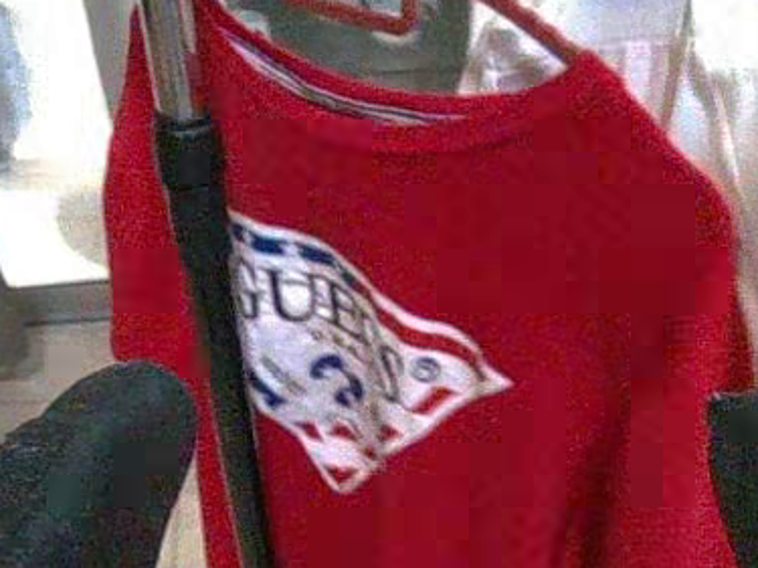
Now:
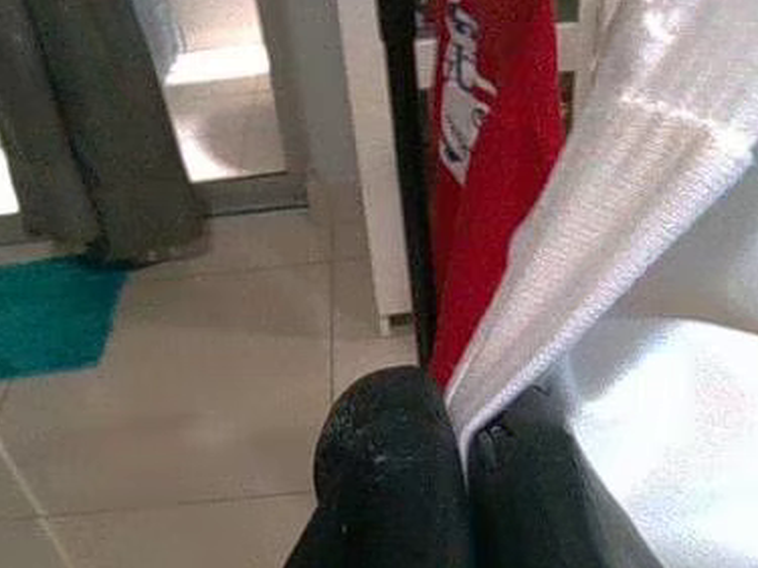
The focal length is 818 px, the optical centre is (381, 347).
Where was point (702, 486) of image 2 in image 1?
out of view
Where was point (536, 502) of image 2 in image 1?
on the gripper
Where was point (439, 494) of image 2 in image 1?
on the gripper
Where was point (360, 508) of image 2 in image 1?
on the gripper
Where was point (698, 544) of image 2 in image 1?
out of view
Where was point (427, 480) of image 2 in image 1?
on the gripper
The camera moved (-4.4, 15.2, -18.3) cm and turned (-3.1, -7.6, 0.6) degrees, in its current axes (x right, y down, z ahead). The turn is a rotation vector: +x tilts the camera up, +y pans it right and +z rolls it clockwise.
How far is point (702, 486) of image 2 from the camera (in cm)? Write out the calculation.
Same point in image 1: out of view, so can't triangulate
Estimated depth ≈ 9.4 cm
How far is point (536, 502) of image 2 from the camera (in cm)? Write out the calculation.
Same point in image 1: it moves with the camera, so can't triangulate
Estimated depth ≈ 6.8 cm
